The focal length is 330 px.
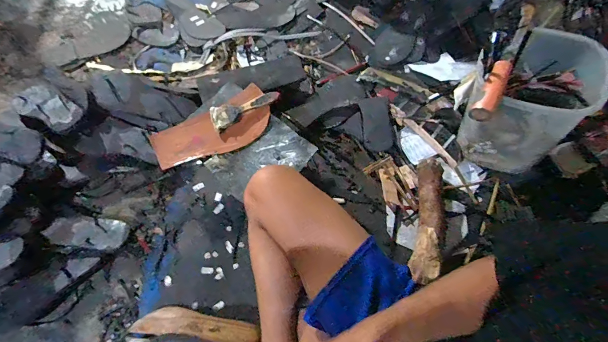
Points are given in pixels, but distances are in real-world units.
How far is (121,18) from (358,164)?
799 mm

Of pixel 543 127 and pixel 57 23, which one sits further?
pixel 57 23

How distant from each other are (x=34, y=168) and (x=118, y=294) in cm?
31.9

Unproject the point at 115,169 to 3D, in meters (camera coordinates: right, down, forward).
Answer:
(-0.426, -0.005, 0.746)

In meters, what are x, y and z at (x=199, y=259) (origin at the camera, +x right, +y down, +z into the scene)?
(-0.214, 0.180, 0.673)

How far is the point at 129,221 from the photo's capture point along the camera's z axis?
71.4 cm

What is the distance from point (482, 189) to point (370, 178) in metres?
0.24

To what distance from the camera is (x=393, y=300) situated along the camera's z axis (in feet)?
1.60

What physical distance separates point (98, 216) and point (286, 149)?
435mm

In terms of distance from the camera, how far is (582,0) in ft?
2.03

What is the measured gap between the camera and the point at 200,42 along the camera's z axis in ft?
2.97

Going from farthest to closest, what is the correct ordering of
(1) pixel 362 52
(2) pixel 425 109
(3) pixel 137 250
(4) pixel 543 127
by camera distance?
1. (1) pixel 362 52
2. (2) pixel 425 109
3. (3) pixel 137 250
4. (4) pixel 543 127

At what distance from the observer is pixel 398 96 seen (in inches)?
31.22

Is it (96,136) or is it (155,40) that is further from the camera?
(155,40)

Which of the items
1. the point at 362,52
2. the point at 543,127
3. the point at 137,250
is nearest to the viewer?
the point at 543,127

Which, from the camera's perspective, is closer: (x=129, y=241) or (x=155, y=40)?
(x=129, y=241)

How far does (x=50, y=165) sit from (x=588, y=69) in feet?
3.51

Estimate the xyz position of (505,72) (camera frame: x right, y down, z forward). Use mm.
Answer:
(336, -165, 551)

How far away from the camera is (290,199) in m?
0.53

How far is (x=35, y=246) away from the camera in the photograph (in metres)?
0.66

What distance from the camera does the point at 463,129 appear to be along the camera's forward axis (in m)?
0.72

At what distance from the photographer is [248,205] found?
0.56m

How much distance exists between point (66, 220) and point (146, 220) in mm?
158
